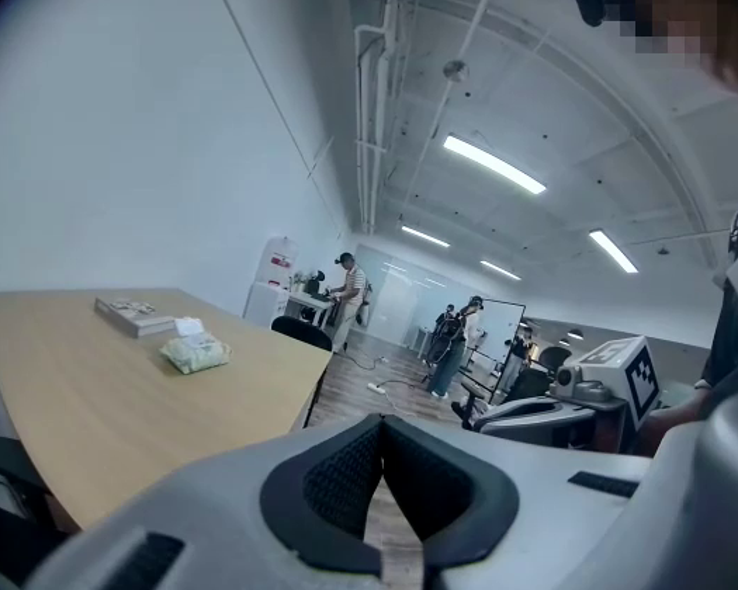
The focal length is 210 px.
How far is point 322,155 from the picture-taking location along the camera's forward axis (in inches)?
93.53

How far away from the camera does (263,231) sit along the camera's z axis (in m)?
1.857

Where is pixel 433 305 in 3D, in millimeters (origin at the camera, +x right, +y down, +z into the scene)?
(1655, 260, 5292)

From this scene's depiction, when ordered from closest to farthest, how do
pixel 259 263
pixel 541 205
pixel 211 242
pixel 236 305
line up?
pixel 211 242, pixel 236 305, pixel 259 263, pixel 541 205

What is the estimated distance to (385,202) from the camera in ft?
17.427

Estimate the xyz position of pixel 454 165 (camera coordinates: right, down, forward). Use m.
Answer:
(1.509, -2.368, 3.372)

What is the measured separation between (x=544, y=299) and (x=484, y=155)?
4990 millimetres

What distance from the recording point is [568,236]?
3.481m

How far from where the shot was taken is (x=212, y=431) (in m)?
0.308

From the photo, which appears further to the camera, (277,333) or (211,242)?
(211,242)

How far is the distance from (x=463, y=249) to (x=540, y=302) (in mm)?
2659

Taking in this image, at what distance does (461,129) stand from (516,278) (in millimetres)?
4378

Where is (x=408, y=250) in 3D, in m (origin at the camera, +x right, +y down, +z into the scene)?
(0.994, -1.139, 5.328)

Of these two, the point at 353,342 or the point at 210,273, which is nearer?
the point at 210,273

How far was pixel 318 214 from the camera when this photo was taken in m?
3.064

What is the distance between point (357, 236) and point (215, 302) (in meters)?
4.256

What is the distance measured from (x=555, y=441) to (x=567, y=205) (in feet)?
14.843

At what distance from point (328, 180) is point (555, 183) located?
3.481 m

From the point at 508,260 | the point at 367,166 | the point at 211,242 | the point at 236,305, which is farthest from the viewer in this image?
the point at 508,260

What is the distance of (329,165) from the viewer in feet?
8.929

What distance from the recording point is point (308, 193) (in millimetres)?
2481

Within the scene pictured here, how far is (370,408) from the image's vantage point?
203.9 centimetres

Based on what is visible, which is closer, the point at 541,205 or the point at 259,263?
the point at 259,263
